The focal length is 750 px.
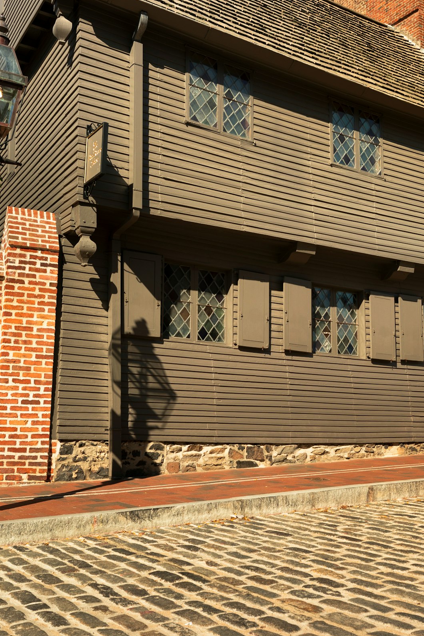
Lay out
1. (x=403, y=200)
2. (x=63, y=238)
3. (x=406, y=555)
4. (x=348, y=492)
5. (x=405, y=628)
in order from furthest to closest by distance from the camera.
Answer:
(x=403, y=200), (x=63, y=238), (x=348, y=492), (x=406, y=555), (x=405, y=628)

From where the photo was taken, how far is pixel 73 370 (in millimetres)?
10463

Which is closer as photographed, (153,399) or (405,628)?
(405,628)

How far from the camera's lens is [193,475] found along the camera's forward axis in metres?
11.0

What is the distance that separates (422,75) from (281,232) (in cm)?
622

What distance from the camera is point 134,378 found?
434 inches

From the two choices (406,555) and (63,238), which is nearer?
(406,555)

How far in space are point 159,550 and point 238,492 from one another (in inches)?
101

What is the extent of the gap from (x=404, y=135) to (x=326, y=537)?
978 cm

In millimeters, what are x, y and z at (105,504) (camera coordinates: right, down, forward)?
(-1097, 1937, 7862)

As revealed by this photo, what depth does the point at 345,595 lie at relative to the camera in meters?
4.74

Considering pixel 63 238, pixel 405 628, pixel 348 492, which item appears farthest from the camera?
pixel 63 238

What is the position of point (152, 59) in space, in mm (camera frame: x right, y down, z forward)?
(-893, -3915, 11446)

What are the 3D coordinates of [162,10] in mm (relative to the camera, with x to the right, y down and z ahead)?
(-713, -4470, 10996)

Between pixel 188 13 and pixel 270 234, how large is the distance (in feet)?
11.8

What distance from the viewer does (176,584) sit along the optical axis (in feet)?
16.9

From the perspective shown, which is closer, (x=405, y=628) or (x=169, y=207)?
(x=405, y=628)

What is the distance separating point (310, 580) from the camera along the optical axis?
5173 mm

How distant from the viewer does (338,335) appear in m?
13.5

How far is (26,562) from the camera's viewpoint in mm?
5979

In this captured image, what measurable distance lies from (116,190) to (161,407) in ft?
10.6

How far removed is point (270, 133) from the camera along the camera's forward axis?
12.6 m

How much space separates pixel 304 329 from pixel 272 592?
811 cm
